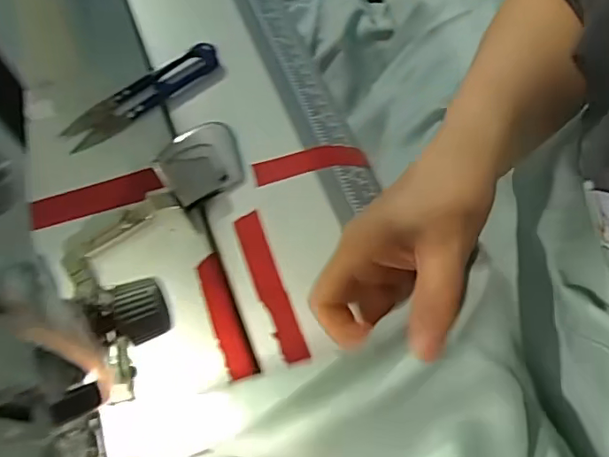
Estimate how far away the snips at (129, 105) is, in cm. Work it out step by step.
Edges: (63, 137), (215, 47)
Actual span ≈ 12.3 cm
Apparent span = √((215 - 63)² + (137 - 47)²) = 177 px
Focal length ≈ 530 px
Distance = focal length · actual span / apparent span = 530 · 12.3 / 177 = 36.8 cm
